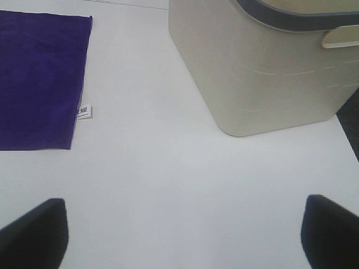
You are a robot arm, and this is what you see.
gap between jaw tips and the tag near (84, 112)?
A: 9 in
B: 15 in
B
